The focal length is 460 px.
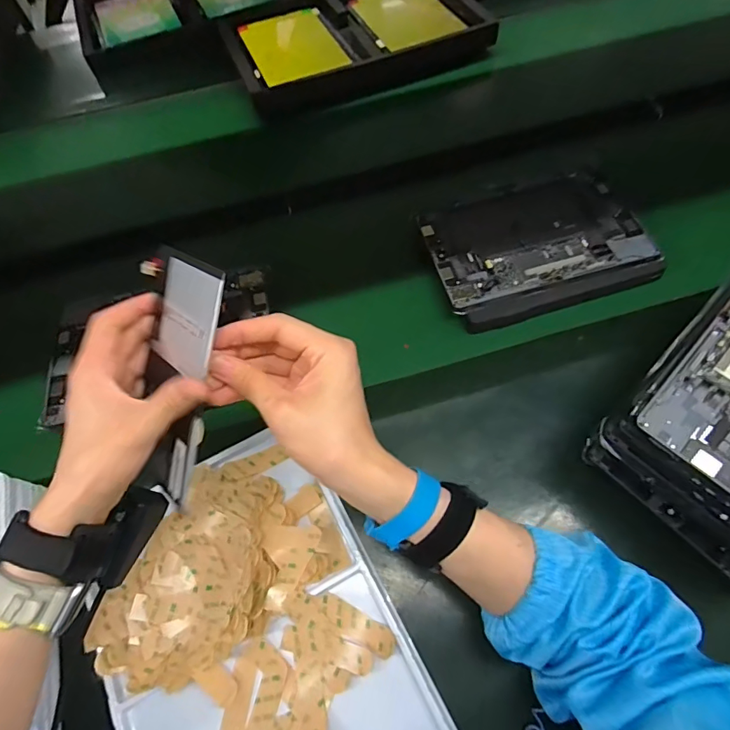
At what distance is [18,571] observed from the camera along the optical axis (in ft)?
0.906

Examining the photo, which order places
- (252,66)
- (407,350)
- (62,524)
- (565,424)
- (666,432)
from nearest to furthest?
(62,524) → (666,432) → (565,424) → (407,350) → (252,66)

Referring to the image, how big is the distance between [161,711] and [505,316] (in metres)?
0.501

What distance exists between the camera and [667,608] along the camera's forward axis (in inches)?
12.20

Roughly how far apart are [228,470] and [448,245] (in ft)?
1.214

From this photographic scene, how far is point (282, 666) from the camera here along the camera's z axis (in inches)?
15.24

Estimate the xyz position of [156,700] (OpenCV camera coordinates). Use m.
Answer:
(-0.177, 0.285, 0.389)

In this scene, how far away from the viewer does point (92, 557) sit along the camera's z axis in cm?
30.0

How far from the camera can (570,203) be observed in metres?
0.600

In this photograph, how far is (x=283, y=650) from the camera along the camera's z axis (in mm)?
396

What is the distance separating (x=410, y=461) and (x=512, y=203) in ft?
1.207

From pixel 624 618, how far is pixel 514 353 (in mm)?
282

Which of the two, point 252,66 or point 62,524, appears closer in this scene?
point 62,524

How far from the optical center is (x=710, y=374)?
1.185ft

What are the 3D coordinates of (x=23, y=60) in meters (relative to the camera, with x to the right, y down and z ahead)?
(-0.759, -0.677, 1.016)

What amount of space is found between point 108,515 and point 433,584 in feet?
0.907

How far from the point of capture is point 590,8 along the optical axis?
79.8cm

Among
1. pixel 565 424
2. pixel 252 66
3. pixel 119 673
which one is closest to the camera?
pixel 119 673

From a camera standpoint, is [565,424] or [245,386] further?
[565,424]

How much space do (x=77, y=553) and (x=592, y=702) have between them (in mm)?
334

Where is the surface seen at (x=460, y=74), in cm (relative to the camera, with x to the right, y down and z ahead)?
(16.6, -50.9, 80.2)

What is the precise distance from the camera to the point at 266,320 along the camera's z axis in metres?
0.303

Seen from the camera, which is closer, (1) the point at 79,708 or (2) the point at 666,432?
(2) the point at 666,432
